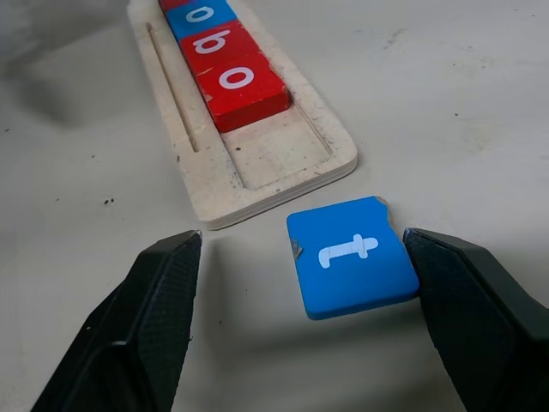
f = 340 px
I need to know which is nearer the camera, the point at (123, 32) or the point at (258, 308).
A. the point at (258, 308) B. the point at (123, 32)
A.
i need the depth for the point at (515, 148)
A. 11.2 cm B. 6.0 cm
A.
Answer this for the image: the point at (372, 81) closer to the camera than the point at (502, 196)?
A. No B. Yes
A.
Which has the larger depth value, the point at (290, 327) or the point at (230, 157)?
A. the point at (230, 157) B. the point at (290, 327)
A.
Straight-line distance, the point at (515, 148) to the point at (230, 157)?
A. 4.6 cm B. 9.8 cm
B.
